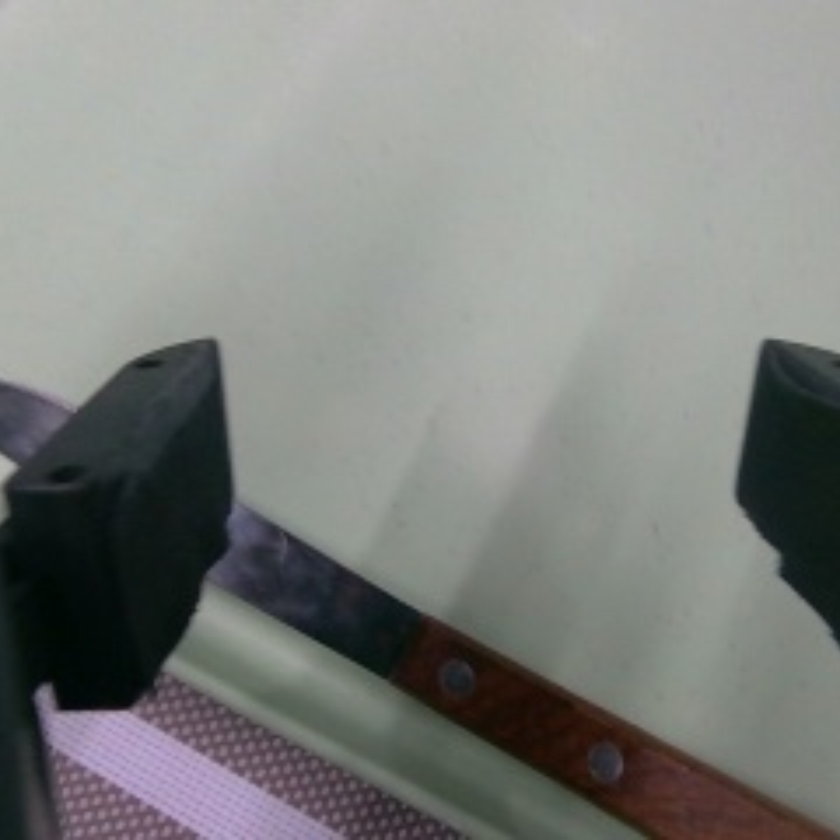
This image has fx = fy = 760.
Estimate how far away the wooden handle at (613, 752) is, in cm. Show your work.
Actual size ≈ 1.4 cm
Edges: (589, 798), (628, 724)
Apparent size = √((628 - 589)² + (798 - 724)²) = 84 px
Distance = focal length · actual size / apparent size = 760 · 1.4 / 84 = 12.7 cm
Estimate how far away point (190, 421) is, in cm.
8.8
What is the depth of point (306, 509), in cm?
14.1
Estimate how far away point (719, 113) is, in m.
0.167
